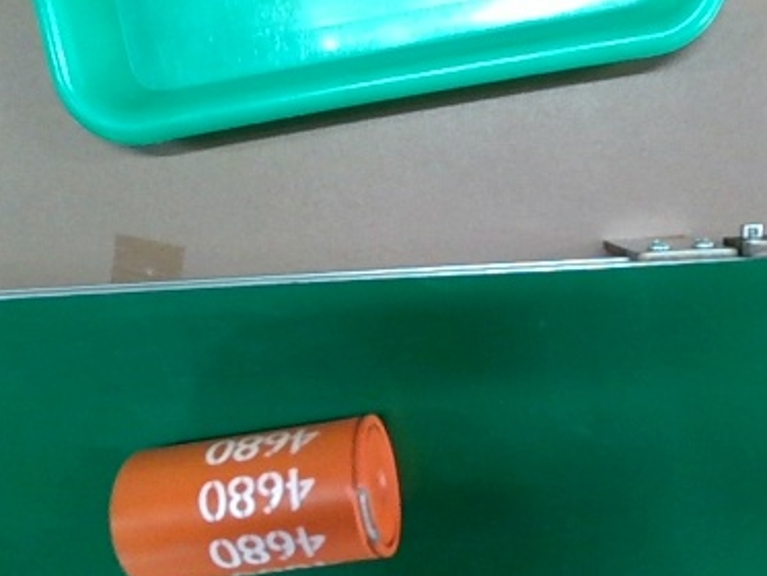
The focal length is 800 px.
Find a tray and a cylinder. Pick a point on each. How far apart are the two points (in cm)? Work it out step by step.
Tray: pixel (198, 13), depth ≈ 31.3 cm
Cylinder: pixel (293, 496), depth ≈ 23.3 cm
Offset in the image plane ≈ 18.3 cm
Depth offset = 31.3 − 23.3 = 8.0 cm
Distance = √(offset in the image plane² + depth offset²) = √(18.3² + 8.0²) = 20.0 cm
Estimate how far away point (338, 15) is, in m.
0.312
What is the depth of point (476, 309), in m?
0.261
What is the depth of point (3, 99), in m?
0.321
